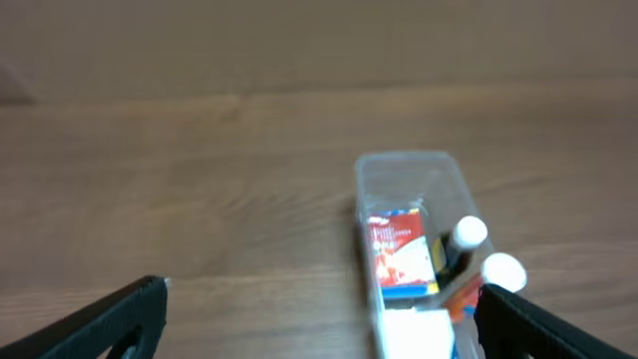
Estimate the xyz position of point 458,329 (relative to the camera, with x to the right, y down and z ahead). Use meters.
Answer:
(0.166, 0.179, 0.387)

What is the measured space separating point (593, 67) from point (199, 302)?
2.864 ft

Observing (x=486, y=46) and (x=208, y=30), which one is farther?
(x=486, y=46)

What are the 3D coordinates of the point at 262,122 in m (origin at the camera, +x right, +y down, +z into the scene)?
(-0.106, -0.107, 0.594)

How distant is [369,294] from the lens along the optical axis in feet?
1.346

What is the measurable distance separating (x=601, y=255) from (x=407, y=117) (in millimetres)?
359

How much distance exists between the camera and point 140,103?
620mm

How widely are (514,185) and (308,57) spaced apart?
42.0cm

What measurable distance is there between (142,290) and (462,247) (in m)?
0.330

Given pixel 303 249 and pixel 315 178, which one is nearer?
pixel 303 249

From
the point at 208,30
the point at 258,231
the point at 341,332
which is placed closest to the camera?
the point at 341,332

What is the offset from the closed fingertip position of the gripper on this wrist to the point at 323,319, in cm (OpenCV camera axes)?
(0.5, 13.6, 29.8)

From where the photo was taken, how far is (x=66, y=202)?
485 mm

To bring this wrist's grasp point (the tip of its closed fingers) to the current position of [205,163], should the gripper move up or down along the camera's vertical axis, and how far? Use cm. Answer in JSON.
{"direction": "up", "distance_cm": 6.3}

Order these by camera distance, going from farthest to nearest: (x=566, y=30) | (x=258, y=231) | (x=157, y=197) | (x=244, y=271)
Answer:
(x=566, y=30)
(x=157, y=197)
(x=258, y=231)
(x=244, y=271)

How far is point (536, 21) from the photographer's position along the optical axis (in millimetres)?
588

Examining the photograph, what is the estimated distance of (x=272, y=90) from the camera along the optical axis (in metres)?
0.648

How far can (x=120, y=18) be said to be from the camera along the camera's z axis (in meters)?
0.509

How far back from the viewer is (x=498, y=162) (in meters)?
0.547

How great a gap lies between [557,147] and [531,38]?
0.218 meters

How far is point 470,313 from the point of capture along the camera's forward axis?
345 millimetres

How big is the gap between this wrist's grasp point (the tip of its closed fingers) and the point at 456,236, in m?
0.288

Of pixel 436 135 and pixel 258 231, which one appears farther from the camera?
pixel 436 135

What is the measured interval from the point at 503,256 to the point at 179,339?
363 millimetres

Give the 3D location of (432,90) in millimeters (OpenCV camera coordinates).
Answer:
(227, -183, 656)

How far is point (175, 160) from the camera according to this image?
53.7 centimetres

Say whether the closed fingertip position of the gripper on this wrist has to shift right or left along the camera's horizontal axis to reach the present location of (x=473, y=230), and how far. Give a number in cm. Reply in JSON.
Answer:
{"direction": "right", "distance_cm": 16.1}
